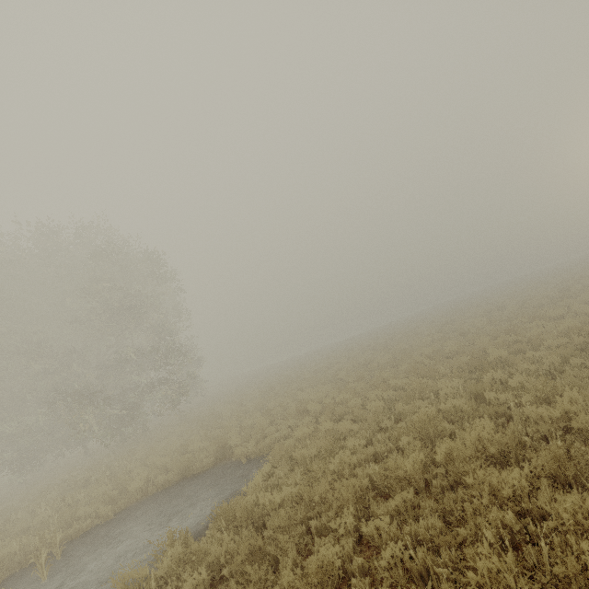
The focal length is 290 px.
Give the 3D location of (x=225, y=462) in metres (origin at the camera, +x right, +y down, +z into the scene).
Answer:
(-2.59, 6.34, 11.12)

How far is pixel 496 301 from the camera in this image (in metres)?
27.5

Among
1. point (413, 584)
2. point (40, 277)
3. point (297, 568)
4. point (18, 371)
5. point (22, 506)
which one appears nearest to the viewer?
point (413, 584)

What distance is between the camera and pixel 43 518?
10.7m

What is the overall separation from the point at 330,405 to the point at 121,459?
11645mm

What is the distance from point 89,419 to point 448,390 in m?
19.0

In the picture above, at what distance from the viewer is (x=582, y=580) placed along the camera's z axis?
2.70 metres

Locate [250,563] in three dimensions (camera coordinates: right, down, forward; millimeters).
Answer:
(-693, 4270, 4672)

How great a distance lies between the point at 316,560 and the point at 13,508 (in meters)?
17.1

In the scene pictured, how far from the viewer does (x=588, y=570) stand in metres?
2.90

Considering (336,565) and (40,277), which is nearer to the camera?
(336,565)

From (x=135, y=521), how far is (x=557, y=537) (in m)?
10.3

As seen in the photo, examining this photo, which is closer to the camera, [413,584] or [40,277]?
[413,584]

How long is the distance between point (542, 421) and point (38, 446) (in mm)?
26354

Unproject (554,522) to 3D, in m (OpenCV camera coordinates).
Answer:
(2.97, 2.61, 3.37)

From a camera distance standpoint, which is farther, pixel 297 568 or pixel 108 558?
pixel 108 558

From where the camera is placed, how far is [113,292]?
20312 millimetres

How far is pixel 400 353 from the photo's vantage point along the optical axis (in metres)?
17.1

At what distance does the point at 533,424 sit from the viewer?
18.7 feet

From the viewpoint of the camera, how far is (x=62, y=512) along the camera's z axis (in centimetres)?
1043

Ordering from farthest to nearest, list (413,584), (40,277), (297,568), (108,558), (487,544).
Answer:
(40,277) → (108,558) → (297,568) → (413,584) → (487,544)

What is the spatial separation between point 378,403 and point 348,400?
7.24ft
